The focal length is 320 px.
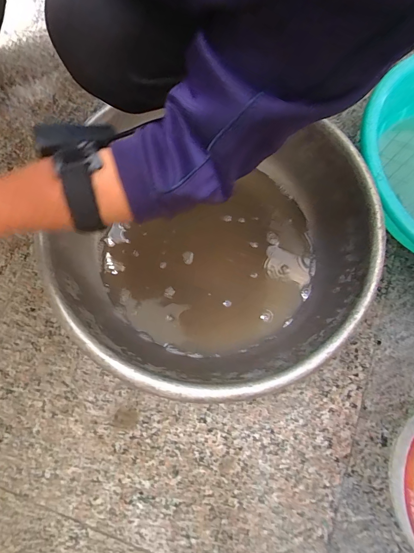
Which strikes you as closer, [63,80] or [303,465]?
[303,465]

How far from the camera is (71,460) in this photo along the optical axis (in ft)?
1.306

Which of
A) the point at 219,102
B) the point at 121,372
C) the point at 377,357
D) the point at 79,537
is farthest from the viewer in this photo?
the point at 377,357

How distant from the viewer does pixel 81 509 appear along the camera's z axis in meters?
0.385

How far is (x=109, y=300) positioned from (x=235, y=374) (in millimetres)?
185

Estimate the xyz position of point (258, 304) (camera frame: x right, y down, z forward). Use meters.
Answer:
(0.068, 0.036, 0.420)

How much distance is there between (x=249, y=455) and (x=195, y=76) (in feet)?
1.361

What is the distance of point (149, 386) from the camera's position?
0.965 ft

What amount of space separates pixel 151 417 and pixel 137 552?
0.146 m

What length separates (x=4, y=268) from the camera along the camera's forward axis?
45.3 centimetres

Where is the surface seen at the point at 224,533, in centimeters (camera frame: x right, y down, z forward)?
(2.1, 30.7, 38.4)

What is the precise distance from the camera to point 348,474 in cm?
40.7

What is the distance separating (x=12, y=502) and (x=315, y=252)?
0.491 m

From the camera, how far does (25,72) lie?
1.756 ft

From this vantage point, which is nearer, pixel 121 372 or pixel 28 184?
pixel 28 184

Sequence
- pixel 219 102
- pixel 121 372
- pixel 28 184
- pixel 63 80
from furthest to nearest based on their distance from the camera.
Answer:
1. pixel 63 80
2. pixel 121 372
3. pixel 28 184
4. pixel 219 102

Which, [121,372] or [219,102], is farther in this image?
[121,372]

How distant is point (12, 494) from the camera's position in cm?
38.7

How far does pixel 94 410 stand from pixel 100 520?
124 millimetres

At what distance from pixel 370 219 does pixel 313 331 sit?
0.450 ft

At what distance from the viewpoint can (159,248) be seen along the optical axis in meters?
0.438

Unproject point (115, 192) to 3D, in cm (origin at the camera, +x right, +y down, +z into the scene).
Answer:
(-7.3, -6.7, 25.2)

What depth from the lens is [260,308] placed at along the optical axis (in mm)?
417
